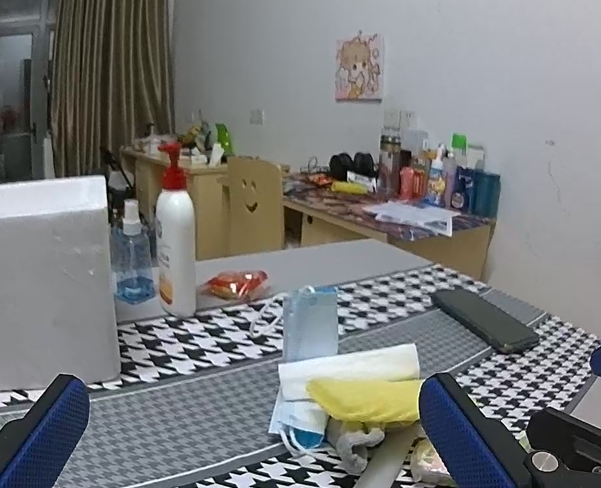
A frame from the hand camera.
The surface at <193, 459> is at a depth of 24.6 cm.
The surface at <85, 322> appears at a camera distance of 28.9 cm.
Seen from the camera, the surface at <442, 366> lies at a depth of 39.0 cm.
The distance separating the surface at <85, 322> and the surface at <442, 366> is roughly 34.8 cm.
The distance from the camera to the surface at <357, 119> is 172.3 cm.
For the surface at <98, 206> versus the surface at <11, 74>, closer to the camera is the surface at <98, 206>.
